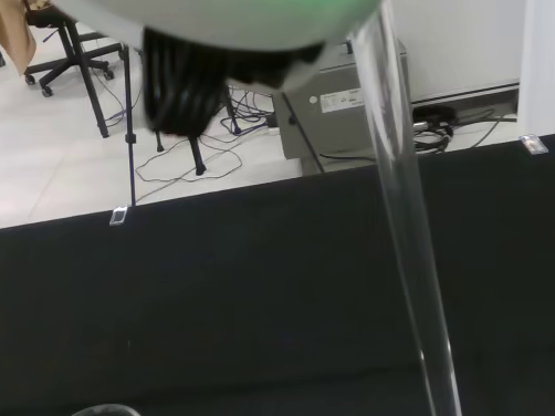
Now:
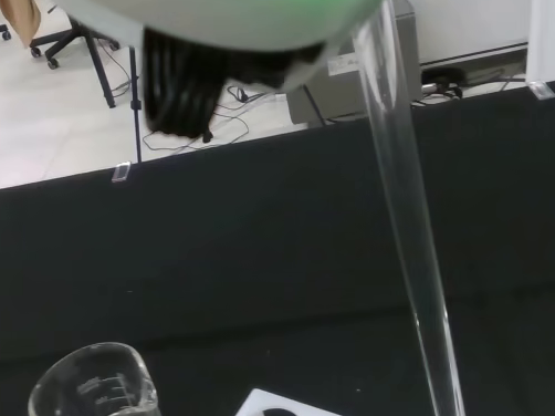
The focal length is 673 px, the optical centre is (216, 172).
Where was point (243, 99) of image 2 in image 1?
[236, 132]
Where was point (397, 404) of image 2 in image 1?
out of view
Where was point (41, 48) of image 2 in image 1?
[35, 75]
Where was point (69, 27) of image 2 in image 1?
[63, 55]
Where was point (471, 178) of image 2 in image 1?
[467, 232]
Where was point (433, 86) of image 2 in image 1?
[425, 125]
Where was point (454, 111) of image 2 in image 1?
[450, 162]
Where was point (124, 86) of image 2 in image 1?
[118, 116]
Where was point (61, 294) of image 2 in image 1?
[57, 343]
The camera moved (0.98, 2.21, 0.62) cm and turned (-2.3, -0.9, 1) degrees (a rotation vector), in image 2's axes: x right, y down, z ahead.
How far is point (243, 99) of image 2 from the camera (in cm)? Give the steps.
Match in image 1: (236, 132)
Lens distortion: small
With the camera's turn undone = (236, 132) rotated by (2.3, 0.9, -1) degrees = (246, 104)
Disparity in y = 104 − 99 = 5 px, too small to triangulate
Depth ≈ 299.1 cm
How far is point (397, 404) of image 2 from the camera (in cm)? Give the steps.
Match in image 1: out of view, so can't triangulate
Depth ≈ 44.7 cm
